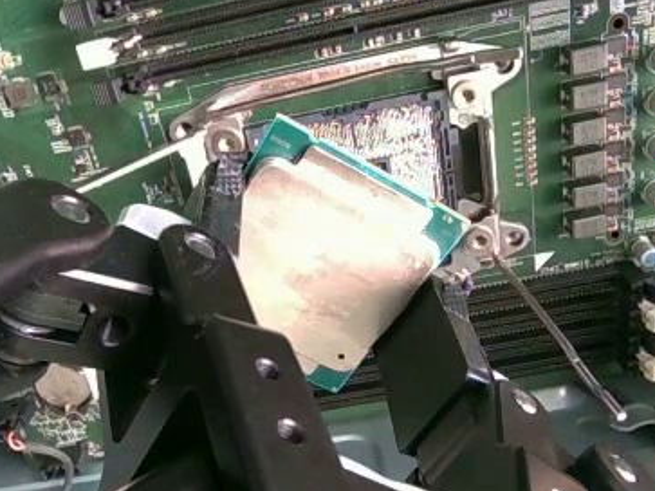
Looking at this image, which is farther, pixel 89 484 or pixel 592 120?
pixel 89 484

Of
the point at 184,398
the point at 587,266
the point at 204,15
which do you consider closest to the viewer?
the point at 184,398

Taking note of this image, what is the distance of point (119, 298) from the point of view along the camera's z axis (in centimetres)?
10.8

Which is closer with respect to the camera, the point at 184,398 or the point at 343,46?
the point at 184,398

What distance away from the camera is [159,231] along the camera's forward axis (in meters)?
0.122

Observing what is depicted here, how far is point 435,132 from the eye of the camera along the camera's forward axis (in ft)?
0.708

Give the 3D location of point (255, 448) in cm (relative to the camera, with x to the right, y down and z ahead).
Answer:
(-0.8, 2.2, 7.6)

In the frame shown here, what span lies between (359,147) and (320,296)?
2.98 inches

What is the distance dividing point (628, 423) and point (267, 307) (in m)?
0.151

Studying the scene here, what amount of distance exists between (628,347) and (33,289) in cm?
20.8

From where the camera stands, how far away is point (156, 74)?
0.199m

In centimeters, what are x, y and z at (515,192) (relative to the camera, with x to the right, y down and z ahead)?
(5.8, -1.6, 22.7)

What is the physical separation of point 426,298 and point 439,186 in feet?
0.260

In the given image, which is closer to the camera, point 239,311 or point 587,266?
point 239,311

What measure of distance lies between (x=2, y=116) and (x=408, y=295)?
13.4 centimetres

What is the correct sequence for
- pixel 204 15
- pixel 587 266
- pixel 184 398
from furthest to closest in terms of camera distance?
pixel 587 266 → pixel 204 15 → pixel 184 398

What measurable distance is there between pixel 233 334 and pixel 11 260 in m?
0.030

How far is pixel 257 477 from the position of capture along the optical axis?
0.073 meters

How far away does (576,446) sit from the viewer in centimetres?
24.1

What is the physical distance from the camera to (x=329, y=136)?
213 millimetres

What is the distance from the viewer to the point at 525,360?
25.7cm

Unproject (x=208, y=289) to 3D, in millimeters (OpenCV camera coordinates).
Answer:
(-18, 7, 107)

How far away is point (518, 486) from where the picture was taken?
0.097 m
